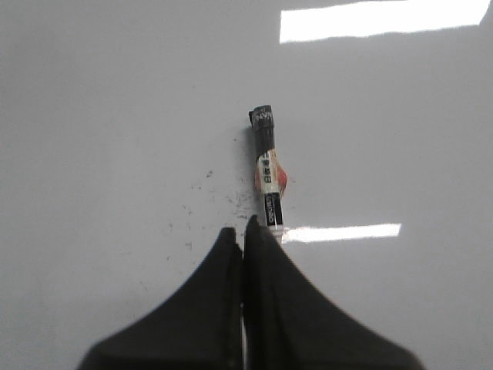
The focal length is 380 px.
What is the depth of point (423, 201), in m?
0.351
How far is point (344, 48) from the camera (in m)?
0.389
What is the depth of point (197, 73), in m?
0.383
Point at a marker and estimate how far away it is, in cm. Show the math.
Position in the image: (271, 179)
Opposite edges: (255, 176), (285, 173)
Size in pixels = √((285 − 255)² + (176 − 173)²) = 30 px
Real size ≈ 2.8 cm
Depth = focal length × real size / size in pixels = 380 × 2.8 / 30 = 35.5 cm
